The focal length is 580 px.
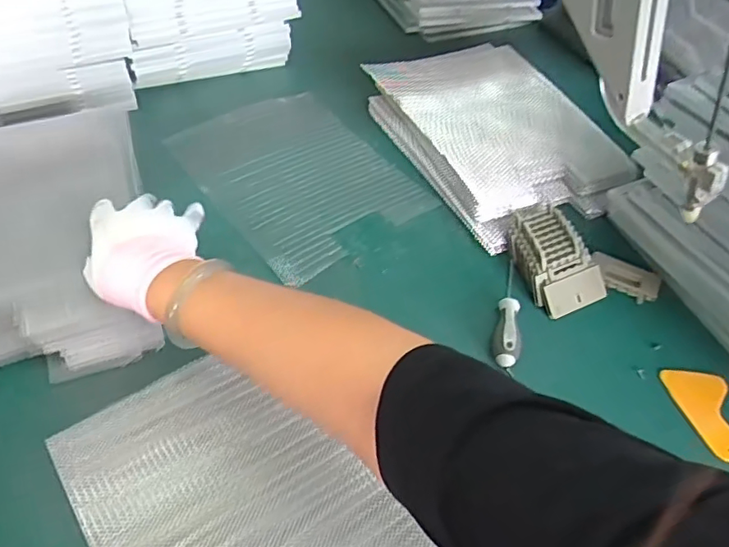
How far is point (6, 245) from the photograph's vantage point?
618 millimetres

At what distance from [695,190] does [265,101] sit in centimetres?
71.2

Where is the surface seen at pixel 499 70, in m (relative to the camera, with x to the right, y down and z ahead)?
(0.215, -0.323, 0.918)

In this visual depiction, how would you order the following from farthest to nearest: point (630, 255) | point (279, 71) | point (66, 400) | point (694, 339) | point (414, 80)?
1. point (279, 71)
2. point (414, 80)
3. point (630, 255)
4. point (694, 339)
5. point (66, 400)

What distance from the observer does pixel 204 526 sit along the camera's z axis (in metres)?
0.49

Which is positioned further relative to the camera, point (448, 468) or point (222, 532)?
point (222, 532)

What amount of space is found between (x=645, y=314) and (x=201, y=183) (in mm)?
589

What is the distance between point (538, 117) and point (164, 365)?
597 millimetres

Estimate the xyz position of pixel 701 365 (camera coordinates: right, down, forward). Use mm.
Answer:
(371, 101, 634)

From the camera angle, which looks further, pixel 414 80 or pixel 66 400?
pixel 414 80

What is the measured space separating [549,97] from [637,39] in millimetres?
585

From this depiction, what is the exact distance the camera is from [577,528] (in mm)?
247

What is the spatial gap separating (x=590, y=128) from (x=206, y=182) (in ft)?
1.70

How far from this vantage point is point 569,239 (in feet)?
2.26

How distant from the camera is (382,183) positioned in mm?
795

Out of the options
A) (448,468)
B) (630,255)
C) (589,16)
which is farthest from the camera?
(630,255)

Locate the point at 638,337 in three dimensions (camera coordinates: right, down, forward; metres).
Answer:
(0.318, 0.074, 0.670)

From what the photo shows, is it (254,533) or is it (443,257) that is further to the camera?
(443,257)

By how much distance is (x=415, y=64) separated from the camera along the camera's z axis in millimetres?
933

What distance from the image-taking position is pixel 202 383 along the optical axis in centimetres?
57.0

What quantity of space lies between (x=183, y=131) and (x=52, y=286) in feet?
1.19

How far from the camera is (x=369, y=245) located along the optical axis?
72.4cm

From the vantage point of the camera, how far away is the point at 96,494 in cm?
50.3
